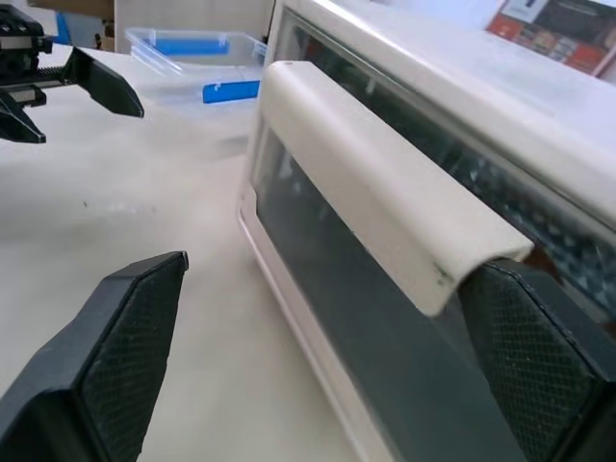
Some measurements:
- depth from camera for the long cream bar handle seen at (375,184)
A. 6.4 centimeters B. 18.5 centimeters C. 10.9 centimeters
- C.
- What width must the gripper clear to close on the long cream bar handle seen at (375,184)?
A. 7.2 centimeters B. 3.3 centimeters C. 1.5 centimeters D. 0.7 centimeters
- B.
